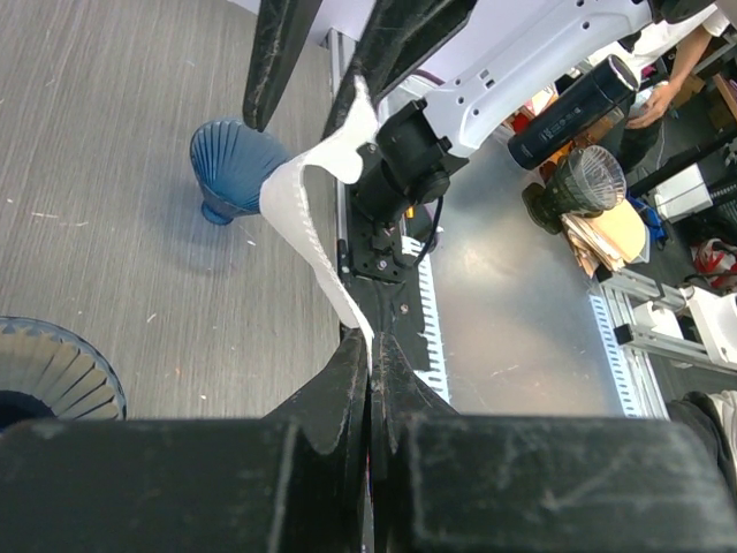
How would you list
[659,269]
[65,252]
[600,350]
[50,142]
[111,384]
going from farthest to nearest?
[659,269] > [600,350] > [50,142] > [65,252] > [111,384]

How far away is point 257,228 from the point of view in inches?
19.74

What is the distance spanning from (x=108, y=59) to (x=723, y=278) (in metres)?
3.939

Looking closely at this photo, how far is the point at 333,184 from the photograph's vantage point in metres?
0.591

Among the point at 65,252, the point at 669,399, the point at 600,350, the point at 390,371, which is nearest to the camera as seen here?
the point at 390,371

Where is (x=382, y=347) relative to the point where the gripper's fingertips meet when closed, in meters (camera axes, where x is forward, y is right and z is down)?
(-0.024, 0.004, -0.001)

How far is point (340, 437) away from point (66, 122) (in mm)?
479

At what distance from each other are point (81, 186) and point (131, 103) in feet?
0.373

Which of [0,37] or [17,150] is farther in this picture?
[0,37]

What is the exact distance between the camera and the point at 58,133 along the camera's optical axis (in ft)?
1.409

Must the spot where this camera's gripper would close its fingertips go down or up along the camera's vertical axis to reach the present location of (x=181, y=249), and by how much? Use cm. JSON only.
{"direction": "up", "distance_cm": 4.3}

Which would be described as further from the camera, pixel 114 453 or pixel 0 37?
pixel 0 37

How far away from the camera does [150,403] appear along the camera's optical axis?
14.75 inches

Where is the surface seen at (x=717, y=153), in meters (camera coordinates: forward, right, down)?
(3.446, 2.469, -0.866)

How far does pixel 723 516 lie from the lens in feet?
0.100

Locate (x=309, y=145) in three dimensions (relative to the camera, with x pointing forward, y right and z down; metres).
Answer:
(0.599, -0.071, -0.157)

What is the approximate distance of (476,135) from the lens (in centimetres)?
47.0

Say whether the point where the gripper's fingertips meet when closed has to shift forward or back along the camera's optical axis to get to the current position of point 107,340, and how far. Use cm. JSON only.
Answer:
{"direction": "forward", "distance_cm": 22.8}

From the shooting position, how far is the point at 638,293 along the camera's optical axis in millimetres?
883

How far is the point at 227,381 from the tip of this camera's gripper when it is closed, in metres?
0.298

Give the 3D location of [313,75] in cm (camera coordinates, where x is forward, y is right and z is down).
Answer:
(66.6, -7.3, -26.8)

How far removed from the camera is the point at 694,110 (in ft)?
12.637

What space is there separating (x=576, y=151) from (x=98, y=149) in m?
0.653

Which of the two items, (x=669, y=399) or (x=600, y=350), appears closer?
(x=600, y=350)

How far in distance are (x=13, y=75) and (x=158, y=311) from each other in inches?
9.61

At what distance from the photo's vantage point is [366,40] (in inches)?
5.10

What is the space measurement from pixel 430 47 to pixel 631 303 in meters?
0.850
